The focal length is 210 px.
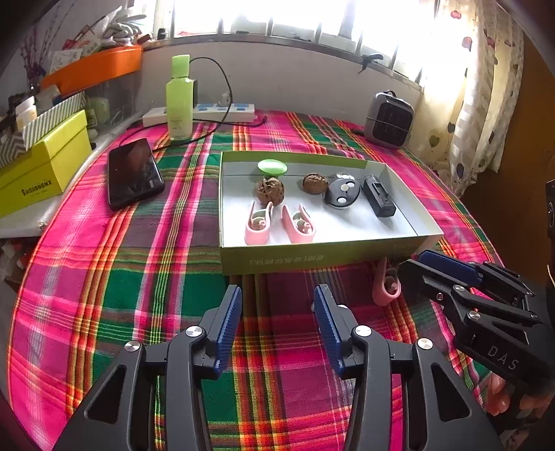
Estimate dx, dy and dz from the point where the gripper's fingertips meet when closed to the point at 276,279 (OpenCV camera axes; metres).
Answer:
(0.000, 0.001, 0.040)

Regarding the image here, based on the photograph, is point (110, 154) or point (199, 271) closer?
point (199, 271)

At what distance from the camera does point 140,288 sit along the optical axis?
0.472 feet

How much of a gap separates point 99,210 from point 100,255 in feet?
0.245

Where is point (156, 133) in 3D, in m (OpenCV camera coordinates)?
(-0.241, -0.205, 0.342)

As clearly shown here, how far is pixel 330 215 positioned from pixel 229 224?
110 millimetres

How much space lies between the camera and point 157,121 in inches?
14.26

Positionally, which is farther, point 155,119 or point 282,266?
point 155,119

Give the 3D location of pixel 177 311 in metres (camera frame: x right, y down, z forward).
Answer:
(-0.074, 0.056, 0.139)

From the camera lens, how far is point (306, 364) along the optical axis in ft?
0.417

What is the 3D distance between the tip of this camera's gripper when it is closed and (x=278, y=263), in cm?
3.4

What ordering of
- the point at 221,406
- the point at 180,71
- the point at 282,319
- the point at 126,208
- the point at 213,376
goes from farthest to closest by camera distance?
1. the point at 180,71
2. the point at 126,208
3. the point at 282,319
4. the point at 221,406
5. the point at 213,376

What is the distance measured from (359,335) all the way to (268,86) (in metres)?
0.643

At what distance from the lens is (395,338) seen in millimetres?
144

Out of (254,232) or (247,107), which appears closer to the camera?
(254,232)

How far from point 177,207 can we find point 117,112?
44.3 centimetres

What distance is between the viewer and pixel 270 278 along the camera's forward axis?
0.559ft

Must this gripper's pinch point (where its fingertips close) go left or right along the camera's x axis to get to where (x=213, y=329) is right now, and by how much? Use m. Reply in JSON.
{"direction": "left", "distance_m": 0.026}

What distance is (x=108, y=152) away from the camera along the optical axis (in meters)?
0.279

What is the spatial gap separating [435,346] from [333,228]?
16.9cm

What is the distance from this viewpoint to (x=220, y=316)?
0.088 m

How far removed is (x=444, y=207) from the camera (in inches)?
12.12

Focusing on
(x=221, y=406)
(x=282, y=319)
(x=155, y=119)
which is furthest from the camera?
(x=155, y=119)

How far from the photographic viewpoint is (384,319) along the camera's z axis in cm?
15.6

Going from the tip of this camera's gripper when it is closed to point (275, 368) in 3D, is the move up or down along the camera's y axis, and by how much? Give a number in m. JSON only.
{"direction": "down", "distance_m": 0.054}

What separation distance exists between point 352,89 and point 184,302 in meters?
0.712

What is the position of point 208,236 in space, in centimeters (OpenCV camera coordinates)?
(-6.3, 0.1, 18.8)
